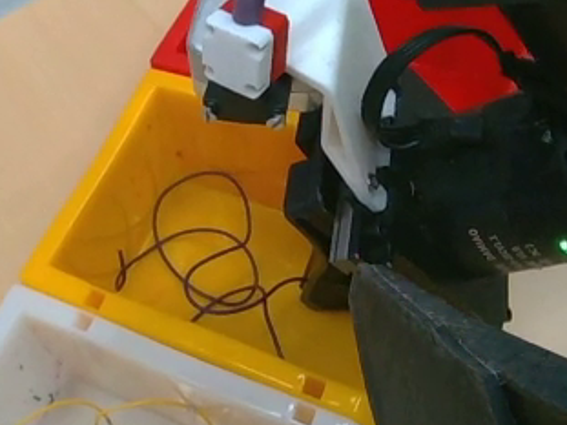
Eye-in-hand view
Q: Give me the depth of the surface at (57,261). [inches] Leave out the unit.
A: 11
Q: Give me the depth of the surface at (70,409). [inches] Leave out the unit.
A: 13
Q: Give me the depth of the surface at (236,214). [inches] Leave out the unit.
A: 15
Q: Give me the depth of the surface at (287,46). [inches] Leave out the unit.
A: 8
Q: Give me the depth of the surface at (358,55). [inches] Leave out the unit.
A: 8
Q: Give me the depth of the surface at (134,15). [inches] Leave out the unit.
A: 18
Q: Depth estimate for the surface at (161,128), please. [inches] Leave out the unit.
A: 13
